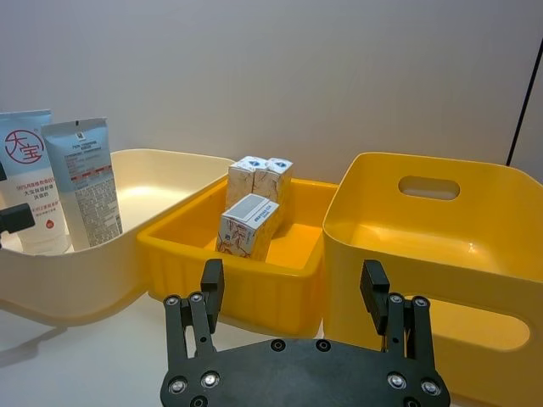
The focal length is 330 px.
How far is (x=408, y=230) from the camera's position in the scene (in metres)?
0.487

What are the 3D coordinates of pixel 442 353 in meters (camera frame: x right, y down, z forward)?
(0.120, 0.106, 0.234)

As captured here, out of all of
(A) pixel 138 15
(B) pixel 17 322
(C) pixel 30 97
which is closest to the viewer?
(B) pixel 17 322

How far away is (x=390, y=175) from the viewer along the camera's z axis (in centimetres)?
47.7

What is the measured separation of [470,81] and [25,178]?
1.771 feet

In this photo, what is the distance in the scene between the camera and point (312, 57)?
1.533 feet

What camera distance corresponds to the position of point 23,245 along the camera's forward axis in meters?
0.402

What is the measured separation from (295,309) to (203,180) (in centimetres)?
36.0

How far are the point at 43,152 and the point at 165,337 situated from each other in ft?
0.863

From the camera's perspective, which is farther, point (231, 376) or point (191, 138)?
point (191, 138)

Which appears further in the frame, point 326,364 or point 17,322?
point 17,322

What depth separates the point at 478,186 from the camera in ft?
1.455

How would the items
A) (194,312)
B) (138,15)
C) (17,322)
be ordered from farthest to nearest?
(138,15)
(17,322)
(194,312)

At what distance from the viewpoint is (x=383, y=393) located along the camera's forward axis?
0.334ft

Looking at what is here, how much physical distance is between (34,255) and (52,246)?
0.504 feet

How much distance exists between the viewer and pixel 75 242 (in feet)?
1.126

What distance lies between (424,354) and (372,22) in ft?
1.390

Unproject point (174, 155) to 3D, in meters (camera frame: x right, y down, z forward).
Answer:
(-0.178, -0.087, 0.601)

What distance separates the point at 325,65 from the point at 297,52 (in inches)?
1.78

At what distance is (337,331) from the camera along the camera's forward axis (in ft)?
0.864

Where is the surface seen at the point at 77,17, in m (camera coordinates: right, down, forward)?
(-0.340, -0.325, 0.576)

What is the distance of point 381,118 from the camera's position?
46.3 cm

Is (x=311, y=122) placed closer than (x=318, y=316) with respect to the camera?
No
